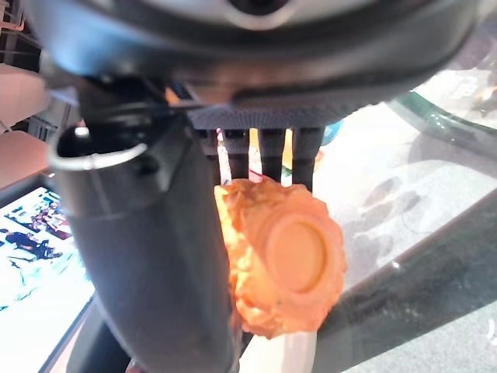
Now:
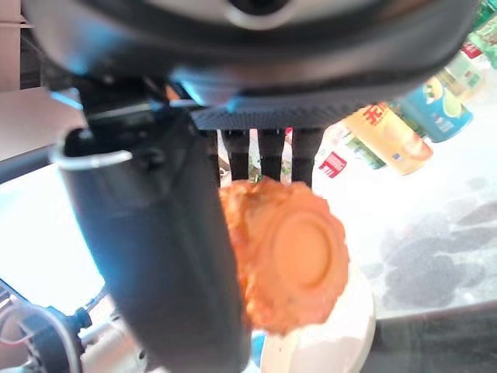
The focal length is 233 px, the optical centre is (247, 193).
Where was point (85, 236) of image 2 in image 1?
on the gripper
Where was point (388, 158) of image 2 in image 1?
hidden
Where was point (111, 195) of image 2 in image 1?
on the gripper
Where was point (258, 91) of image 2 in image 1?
on the gripper
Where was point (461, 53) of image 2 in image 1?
hidden
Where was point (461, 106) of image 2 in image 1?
hidden
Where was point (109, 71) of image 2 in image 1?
on the gripper
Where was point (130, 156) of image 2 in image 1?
moved
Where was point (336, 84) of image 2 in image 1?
on the gripper
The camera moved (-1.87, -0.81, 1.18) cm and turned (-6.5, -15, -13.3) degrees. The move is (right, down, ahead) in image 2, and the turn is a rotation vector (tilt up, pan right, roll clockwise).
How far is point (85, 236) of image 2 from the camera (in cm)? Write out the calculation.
In image 1: it moves with the camera, so can't triangulate
Depth: about 5.4 cm
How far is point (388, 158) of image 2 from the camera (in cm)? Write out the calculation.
In image 1: hidden, so can't triangulate
Depth: about 36.6 cm
